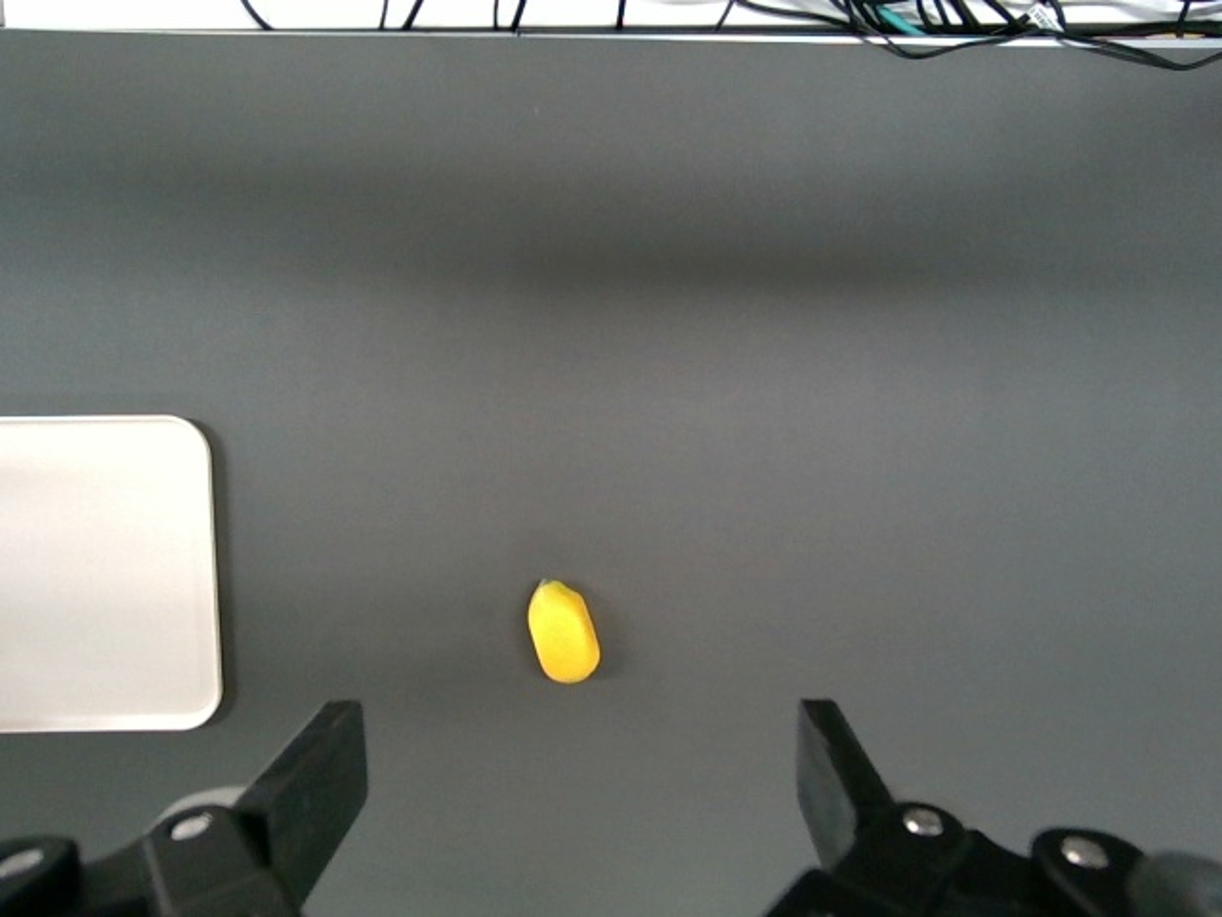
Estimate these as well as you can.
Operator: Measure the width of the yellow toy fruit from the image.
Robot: 4.8 cm
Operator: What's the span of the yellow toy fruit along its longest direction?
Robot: 8.0 cm
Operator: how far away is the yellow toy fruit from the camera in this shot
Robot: 57.9 cm
